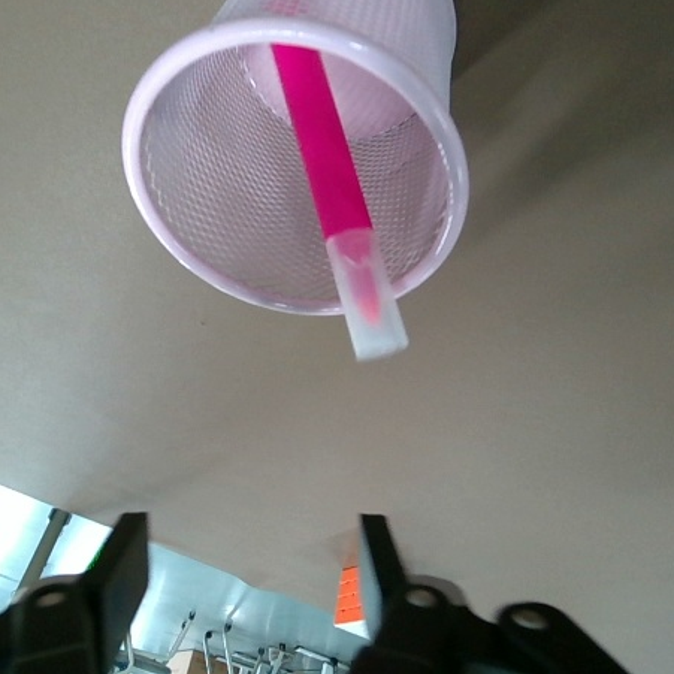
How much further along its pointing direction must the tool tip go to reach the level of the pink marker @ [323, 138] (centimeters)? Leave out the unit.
0.6
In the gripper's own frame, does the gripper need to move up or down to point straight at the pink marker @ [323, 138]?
up
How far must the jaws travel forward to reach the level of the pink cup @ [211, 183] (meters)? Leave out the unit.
0.031
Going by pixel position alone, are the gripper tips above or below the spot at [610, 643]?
above
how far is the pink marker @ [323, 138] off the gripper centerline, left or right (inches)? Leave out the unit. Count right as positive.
0.8
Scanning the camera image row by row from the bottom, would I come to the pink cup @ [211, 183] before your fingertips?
no
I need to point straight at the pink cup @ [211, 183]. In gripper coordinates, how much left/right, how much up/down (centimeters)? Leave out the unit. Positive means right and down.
(-1.5, -10.5)
